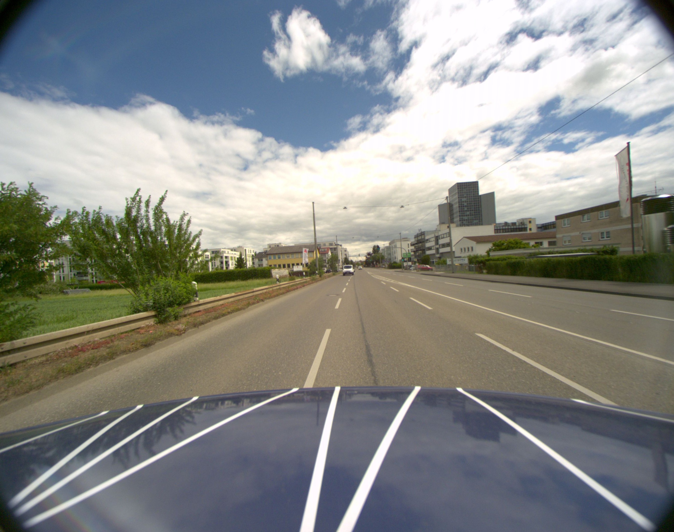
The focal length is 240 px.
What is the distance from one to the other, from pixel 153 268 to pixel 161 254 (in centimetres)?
55

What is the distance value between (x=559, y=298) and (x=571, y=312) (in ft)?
11.5

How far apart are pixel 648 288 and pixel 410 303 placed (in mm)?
10859

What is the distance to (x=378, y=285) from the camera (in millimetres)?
19994

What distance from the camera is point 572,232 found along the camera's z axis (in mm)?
37585

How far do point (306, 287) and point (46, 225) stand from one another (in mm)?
15875

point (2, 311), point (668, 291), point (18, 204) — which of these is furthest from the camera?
point (668, 291)

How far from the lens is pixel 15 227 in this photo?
3.20 meters

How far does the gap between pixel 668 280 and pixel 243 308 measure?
62.2 feet

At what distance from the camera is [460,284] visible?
18.0 m

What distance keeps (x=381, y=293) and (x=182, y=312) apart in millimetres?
10284

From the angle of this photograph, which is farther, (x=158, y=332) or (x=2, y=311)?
(x=158, y=332)

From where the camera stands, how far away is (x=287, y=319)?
26.0 feet

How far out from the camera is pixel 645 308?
769 centimetres

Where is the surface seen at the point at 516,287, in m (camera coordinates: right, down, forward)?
(10.95, 1.19, 14.52)

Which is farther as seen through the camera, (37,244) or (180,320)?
(180,320)

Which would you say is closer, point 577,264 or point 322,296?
point 322,296

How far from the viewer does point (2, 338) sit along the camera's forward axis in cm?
321

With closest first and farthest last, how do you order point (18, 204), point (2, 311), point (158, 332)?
1. point (2, 311)
2. point (18, 204)
3. point (158, 332)

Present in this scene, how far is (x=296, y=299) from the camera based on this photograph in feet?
41.6

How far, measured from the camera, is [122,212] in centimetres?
633

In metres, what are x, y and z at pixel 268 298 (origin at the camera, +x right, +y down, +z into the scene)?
(-3.37, 1.45, 11.38)

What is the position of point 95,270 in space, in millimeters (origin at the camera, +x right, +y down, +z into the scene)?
(-5393, 32, 5256)
